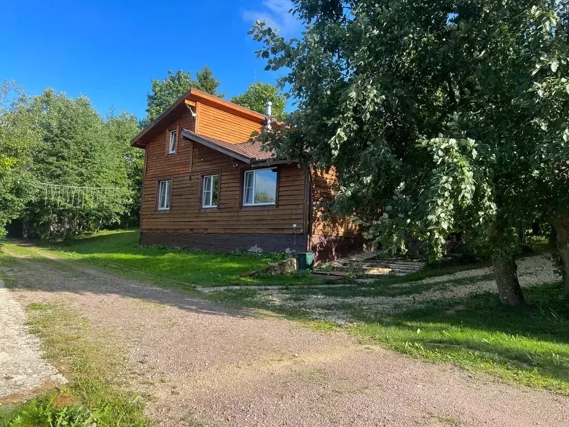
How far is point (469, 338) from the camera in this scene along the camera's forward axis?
593 centimetres

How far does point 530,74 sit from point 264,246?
11741 mm

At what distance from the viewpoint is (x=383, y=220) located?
245 inches

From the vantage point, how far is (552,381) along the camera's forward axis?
4320 millimetres

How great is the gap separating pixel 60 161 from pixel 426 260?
25.4m

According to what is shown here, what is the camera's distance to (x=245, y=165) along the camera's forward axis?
17.3 m

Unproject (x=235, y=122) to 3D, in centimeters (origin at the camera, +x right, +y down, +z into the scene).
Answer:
(-251, -468, 2235)

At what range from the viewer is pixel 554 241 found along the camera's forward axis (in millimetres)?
8457

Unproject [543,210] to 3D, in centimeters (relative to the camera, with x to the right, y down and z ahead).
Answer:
(423, -4, 713)

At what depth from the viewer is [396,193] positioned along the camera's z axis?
6.97 meters

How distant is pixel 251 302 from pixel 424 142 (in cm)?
483

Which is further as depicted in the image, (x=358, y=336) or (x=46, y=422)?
(x=358, y=336)

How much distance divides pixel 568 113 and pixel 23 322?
25.9ft

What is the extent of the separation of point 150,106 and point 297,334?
165ft

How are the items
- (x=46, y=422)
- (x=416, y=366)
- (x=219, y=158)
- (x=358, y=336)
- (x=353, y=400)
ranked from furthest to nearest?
(x=219, y=158) → (x=358, y=336) → (x=416, y=366) → (x=353, y=400) → (x=46, y=422)

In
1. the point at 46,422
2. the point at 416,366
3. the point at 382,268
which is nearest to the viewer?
the point at 46,422

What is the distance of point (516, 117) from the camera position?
6.54 metres

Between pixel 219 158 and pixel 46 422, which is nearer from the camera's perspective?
pixel 46 422

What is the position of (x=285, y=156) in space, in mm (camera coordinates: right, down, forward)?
(23, -1148, 8827)

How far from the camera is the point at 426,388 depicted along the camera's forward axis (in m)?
4.06

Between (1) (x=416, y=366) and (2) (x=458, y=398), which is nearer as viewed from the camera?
(2) (x=458, y=398)

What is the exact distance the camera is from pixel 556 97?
538cm

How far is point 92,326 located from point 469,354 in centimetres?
500
